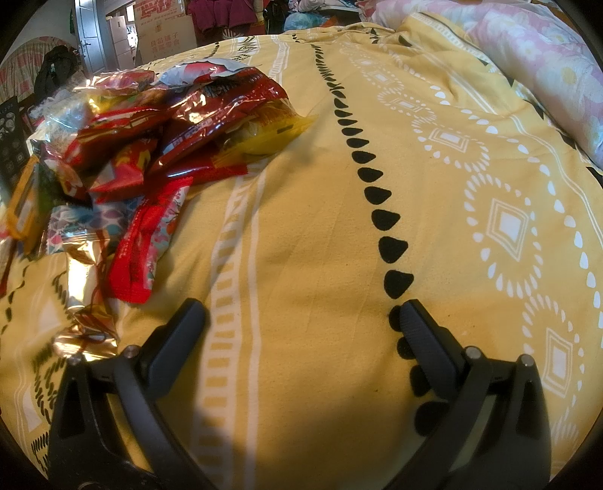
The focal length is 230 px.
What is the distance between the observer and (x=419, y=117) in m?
0.196

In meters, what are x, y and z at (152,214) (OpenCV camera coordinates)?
(-0.079, -0.013, 0.107)

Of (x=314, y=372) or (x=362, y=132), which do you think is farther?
(x=362, y=132)

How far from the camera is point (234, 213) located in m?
0.126

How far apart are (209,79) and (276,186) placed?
10.4 cm

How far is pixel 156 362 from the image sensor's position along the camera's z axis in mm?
59

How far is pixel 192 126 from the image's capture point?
0.132 metres

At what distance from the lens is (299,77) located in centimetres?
27.5

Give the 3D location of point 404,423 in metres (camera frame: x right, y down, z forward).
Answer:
(0.043, 0.075, 0.064)

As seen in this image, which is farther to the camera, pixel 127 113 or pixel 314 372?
pixel 127 113

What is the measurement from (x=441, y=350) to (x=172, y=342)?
0.099m

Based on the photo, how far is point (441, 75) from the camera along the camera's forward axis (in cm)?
25.1

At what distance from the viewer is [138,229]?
0.331 feet

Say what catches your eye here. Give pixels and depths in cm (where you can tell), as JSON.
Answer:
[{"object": "gold wrapper", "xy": [85, 302]}, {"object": "pink quilt", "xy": [543, 60]}, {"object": "red packet", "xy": [147, 245], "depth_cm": 9.8}]

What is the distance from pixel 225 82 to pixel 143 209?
11.9cm

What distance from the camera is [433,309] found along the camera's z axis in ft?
0.302

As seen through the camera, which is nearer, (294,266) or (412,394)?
(412,394)
